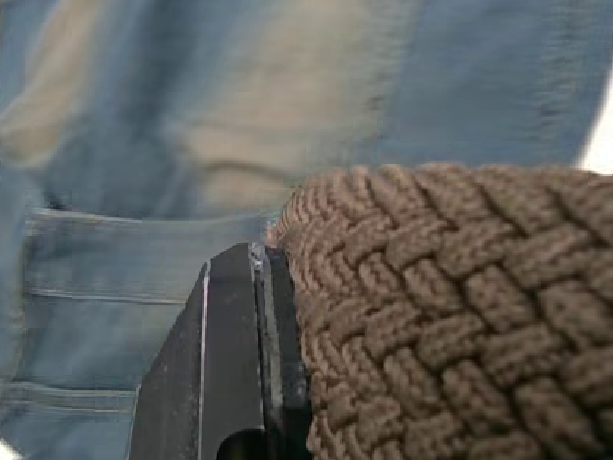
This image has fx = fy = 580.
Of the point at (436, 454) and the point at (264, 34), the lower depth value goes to the point at (436, 454).
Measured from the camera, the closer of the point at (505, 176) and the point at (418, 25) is the point at (505, 176).
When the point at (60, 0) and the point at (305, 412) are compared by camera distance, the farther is the point at (60, 0).
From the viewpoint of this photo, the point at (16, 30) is 53.4 cm away.
